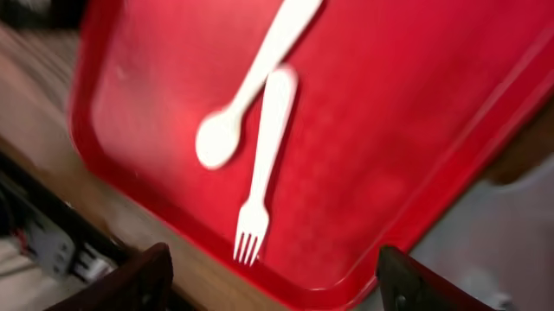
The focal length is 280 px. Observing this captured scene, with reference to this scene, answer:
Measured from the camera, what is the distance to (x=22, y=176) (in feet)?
0.993

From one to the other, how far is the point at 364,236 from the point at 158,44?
225 millimetres

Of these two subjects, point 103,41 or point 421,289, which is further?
point 103,41

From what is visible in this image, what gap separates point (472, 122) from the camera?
7.02 inches

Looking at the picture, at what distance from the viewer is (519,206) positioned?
0.163m

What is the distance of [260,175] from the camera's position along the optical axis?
8.89 inches

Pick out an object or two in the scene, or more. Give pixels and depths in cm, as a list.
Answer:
- white spoon (251, 86): 21.1 cm

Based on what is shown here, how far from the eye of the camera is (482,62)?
0.170 m

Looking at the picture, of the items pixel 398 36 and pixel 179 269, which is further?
pixel 179 269

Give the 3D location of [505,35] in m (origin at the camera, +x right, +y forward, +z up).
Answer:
(0.136, 0.164, 0.070)

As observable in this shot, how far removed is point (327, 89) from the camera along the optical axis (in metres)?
0.199

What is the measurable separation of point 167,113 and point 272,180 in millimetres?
107

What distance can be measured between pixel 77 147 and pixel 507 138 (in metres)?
0.341

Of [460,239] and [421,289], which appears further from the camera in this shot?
[460,239]

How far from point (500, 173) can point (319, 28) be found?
15.1 centimetres

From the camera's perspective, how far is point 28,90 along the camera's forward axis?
28.4cm

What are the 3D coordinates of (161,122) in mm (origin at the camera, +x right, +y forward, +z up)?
(-99, 244, 28)

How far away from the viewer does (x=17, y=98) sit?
29.1 cm
